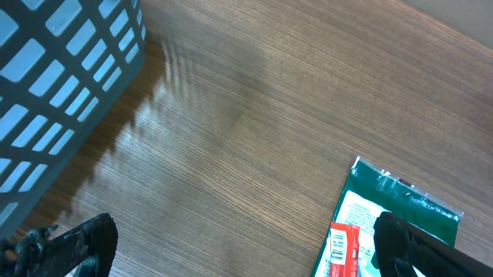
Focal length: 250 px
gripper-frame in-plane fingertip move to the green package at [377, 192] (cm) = 15.4 right, then 11.3 down
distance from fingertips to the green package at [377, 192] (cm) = 25.3
